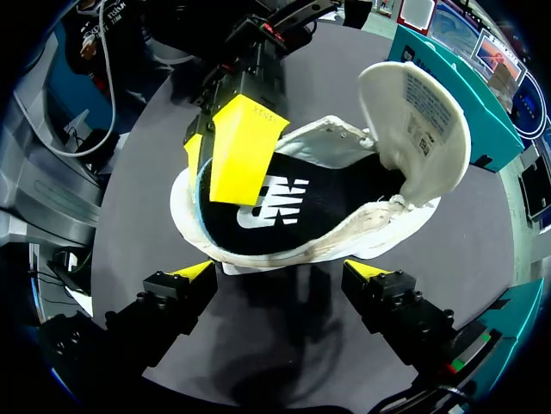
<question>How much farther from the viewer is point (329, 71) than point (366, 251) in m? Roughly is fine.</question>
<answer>approx. 0.15 m</answer>
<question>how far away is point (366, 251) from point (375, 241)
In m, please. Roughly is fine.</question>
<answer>approx. 0.03 m</answer>
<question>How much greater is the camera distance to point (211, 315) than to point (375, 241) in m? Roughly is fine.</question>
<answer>approx. 0.03 m</answer>
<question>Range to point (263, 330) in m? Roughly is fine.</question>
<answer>approx. 0.16 m</answer>
